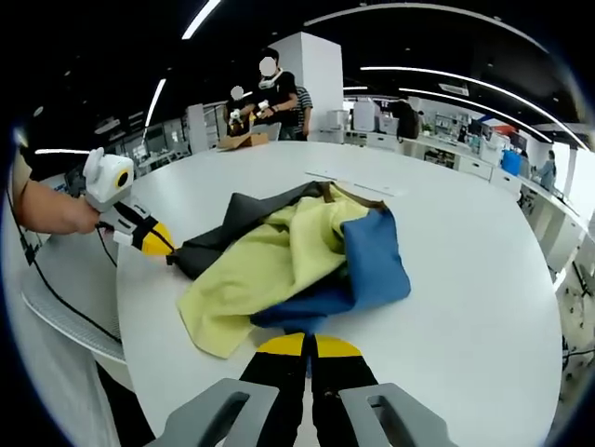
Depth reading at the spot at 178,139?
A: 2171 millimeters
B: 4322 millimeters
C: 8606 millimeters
B

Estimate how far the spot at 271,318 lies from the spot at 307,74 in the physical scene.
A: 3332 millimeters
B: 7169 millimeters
A

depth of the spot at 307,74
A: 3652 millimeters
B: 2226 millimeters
B

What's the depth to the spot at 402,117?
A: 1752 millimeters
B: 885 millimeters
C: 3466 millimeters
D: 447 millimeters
A

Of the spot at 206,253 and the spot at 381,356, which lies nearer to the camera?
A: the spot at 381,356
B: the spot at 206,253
A

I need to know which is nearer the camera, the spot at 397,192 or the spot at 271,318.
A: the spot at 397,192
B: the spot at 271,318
B

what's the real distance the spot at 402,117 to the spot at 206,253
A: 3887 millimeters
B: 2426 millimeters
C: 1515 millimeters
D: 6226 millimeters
B

